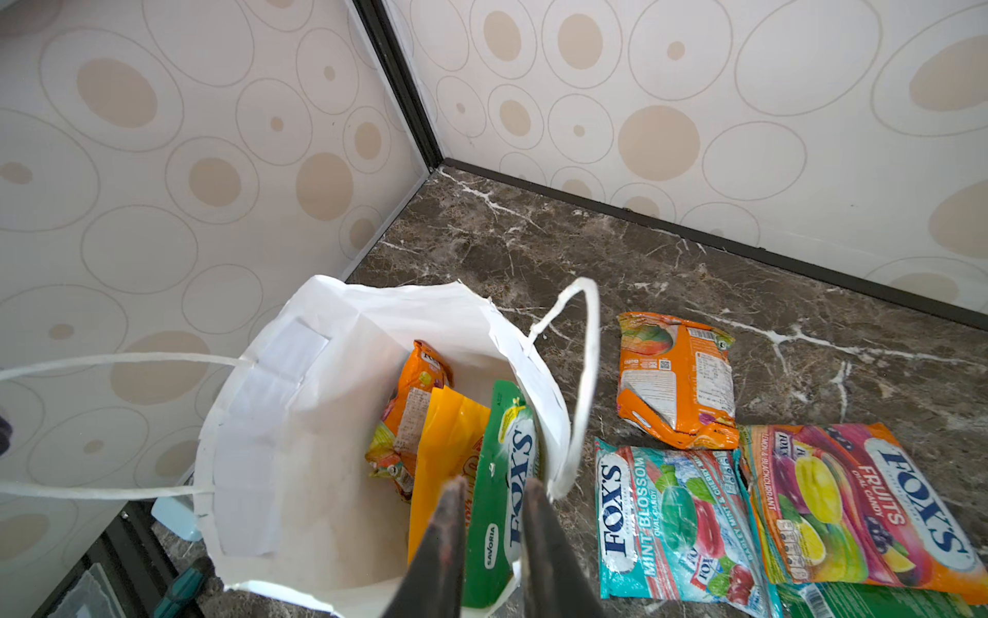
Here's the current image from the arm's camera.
Aiming the tool tip at the teal mint packet at (674, 514) without moving forward requires 173 mm right and 224 mm down.
Relative to my fingers, the loose orange packet at (677, 379) is on my right.
The along-axis distance from the fingertips to the teal mint packet at (674, 514) works out to 145 mm.
The distance from the camera to the loose orange packet at (677, 379) is 374 mm.
